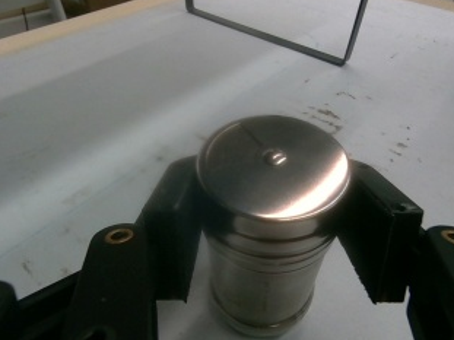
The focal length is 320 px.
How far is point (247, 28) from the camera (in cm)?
33.8
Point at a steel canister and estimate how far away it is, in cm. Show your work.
Pixel: (273, 174)
Opposite edges: (205, 225), (324, 225)
Size in pixels = 324 − 205 = 119 px
Physical size ≈ 2.9 cm
Distance = focal length × physical size / size in pixels = 320 × 2.9 / 119 = 7.8 cm
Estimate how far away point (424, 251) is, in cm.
6.8
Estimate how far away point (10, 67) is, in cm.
26.8
